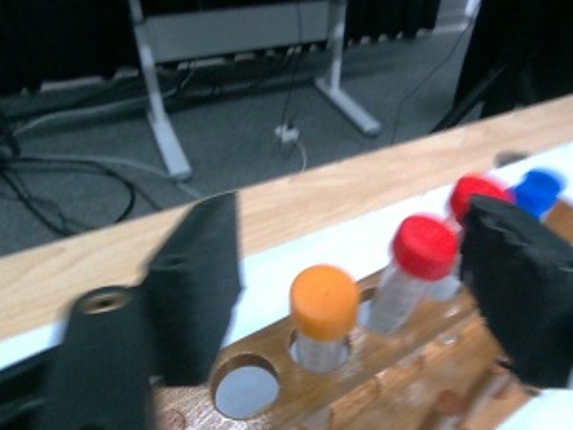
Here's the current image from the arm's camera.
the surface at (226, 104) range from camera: 177 centimetres.
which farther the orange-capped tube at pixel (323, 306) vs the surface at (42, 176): The surface at (42, 176).
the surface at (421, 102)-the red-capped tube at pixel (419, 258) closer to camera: The red-capped tube at pixel (419, 258).
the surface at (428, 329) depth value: 16 centimetres.
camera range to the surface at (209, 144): 153 centimetres.
